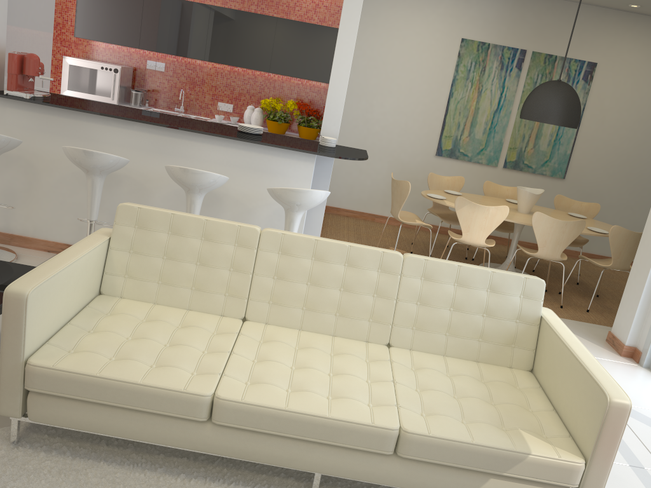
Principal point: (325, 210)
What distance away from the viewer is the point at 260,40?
22.4 feet

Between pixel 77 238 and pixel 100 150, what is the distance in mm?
755

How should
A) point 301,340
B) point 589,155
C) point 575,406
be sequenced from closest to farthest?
point 575,406
point 301,340
point 589,155

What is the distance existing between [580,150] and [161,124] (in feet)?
18.1

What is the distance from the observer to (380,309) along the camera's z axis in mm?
3014

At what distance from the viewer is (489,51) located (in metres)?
7.07

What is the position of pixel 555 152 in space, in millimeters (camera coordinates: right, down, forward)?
(2993, -763, 7329)

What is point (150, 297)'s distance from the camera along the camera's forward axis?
300cm

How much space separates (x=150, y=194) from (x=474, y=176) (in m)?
4.52

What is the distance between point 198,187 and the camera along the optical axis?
3914mm

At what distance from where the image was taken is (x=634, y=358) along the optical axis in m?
4.58

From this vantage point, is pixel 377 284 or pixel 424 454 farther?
pixel 377 284

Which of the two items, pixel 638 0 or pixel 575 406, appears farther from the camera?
pixel 638 0

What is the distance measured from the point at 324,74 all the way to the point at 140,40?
2.28 metres

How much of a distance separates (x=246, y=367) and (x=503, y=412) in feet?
3.91

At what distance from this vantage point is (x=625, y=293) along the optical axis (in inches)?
186

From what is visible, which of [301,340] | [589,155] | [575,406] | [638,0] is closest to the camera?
[575,406]

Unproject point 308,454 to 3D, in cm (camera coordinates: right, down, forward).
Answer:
(-7, 102, 235)

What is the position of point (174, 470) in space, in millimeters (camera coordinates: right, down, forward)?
(-657, 1131, 2450)

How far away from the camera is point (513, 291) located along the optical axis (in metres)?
3.03

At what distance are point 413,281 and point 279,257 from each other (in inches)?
28.8

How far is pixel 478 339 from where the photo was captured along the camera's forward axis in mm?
3026
